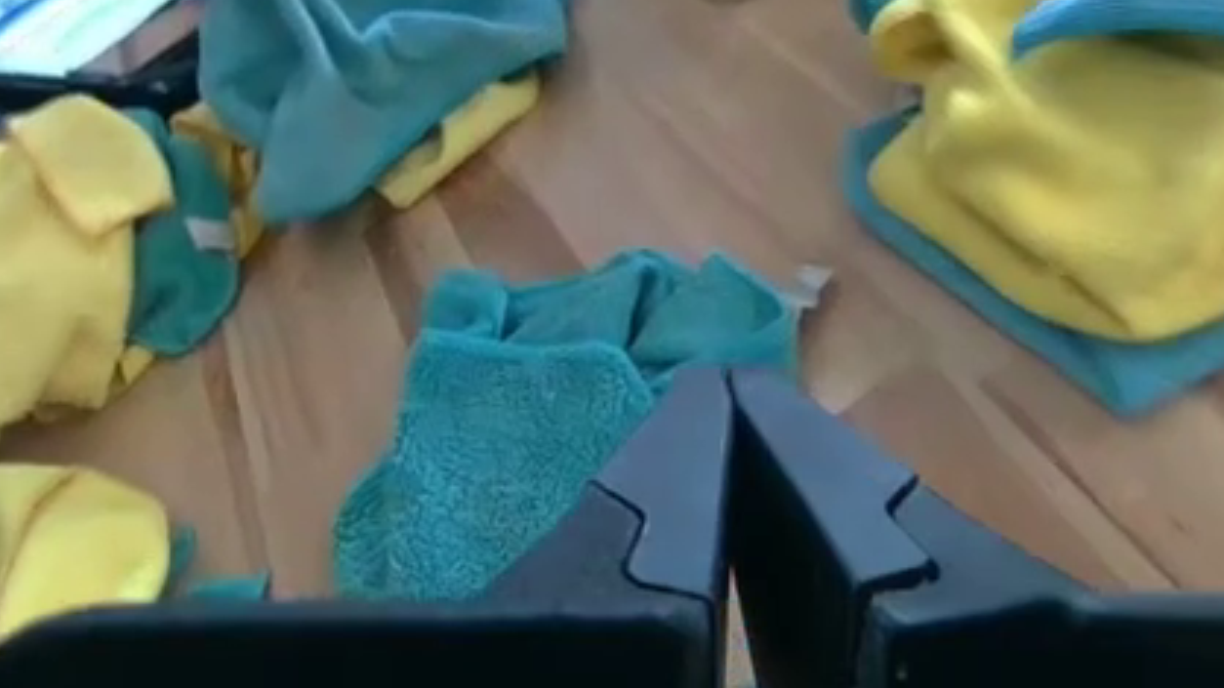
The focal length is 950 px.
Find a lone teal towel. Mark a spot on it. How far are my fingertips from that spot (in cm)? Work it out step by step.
Where the fingertips would meet: at (737, 404), depth: about 10.9 cm
Lone teal towel: at (540, 417), depth: about 34.5 cm
Ahead = object depth - fingertip depth = 34.5 - 10.9 = 23.6 cm
Right of the fingertips: about -4.8 cm
Down from the fingertips: about 4.5 cm
Distance = sqrt(ahead^2 + right^2 + down^2) = sqrt(23.6^2 + (-4.8)^2 + 4.5^2) = 24.5 cm
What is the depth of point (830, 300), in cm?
36.3
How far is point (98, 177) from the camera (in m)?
0.50
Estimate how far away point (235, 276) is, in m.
0.51
